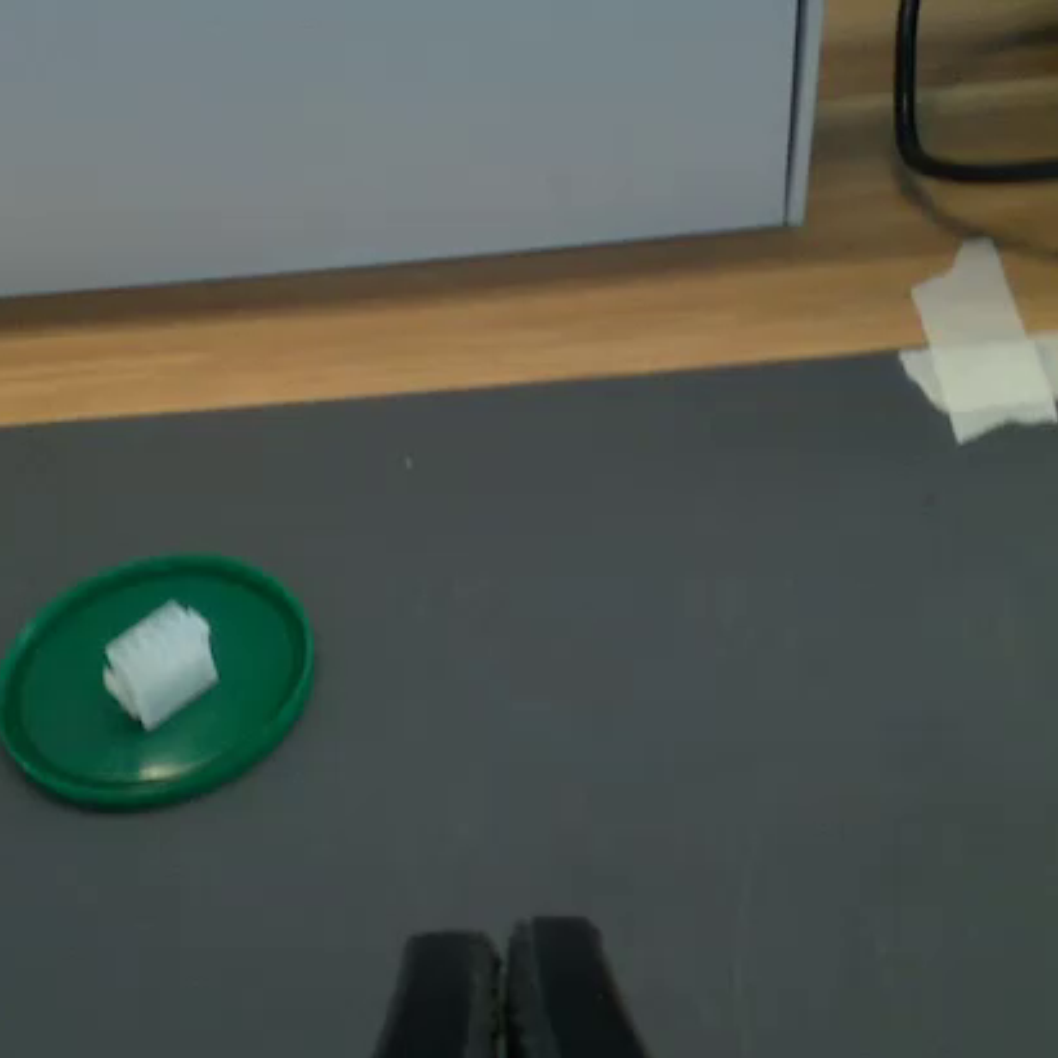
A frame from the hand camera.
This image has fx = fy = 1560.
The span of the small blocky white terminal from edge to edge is 3 cm.
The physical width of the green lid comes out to 9 cm.
